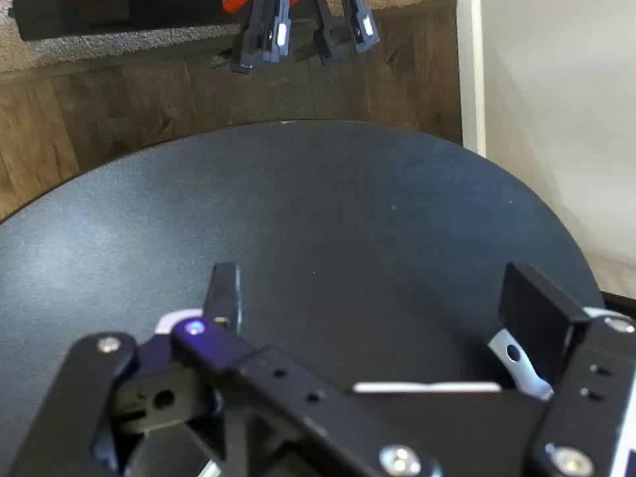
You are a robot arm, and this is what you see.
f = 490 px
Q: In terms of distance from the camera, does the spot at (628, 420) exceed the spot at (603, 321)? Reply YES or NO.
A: NO
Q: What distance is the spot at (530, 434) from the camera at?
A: 8.5 centimetres
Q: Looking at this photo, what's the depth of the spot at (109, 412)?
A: 9.1 centimetres
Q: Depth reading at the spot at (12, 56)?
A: 99.6 centimetres
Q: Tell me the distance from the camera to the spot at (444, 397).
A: 9.7 centimetres
